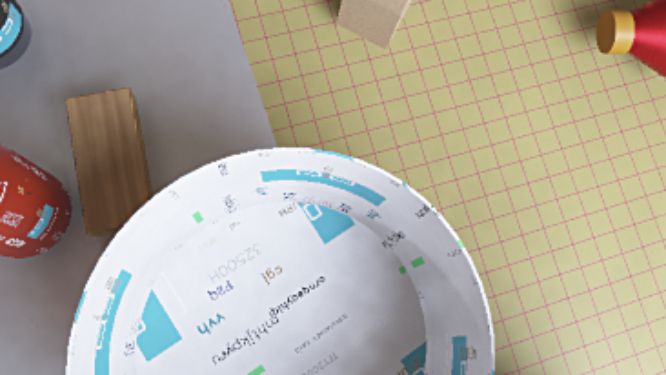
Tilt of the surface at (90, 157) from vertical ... 90°
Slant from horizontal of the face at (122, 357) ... 82°
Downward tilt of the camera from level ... 79°
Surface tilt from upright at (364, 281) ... 90°
